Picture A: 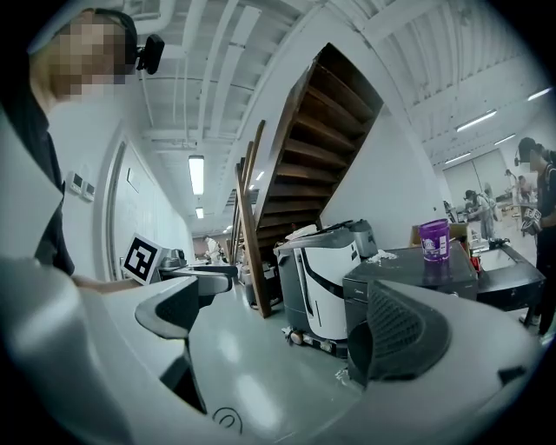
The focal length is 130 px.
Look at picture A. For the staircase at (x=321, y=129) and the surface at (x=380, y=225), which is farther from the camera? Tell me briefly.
The more distant is the surface at (x=380, y=225).
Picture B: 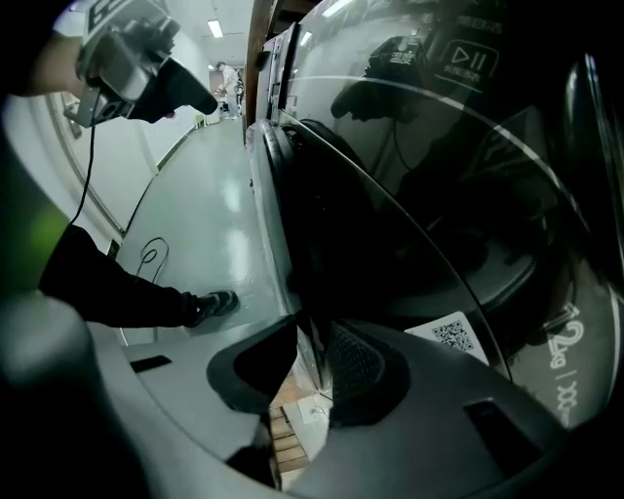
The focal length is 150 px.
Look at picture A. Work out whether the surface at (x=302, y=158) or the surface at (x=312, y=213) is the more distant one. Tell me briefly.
The surface at (x=312, y=213).
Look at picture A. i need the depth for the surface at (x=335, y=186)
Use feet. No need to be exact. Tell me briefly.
Around 7 ft.
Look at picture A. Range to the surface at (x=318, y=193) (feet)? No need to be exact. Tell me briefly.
6 ft or so.
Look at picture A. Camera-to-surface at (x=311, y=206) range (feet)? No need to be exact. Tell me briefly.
7 ft.
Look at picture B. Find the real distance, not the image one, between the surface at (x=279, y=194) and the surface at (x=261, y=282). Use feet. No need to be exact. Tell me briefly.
Roughly 2 ft.
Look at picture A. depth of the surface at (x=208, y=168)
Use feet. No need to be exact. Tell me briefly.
The surface at (x=208, y=168) sits about 7 ft away.
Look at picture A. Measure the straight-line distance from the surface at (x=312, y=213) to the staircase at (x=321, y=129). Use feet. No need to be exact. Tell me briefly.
Roughly 5 ft.
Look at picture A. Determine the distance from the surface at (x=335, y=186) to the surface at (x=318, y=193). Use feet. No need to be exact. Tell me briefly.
That's roughly 1 ft.
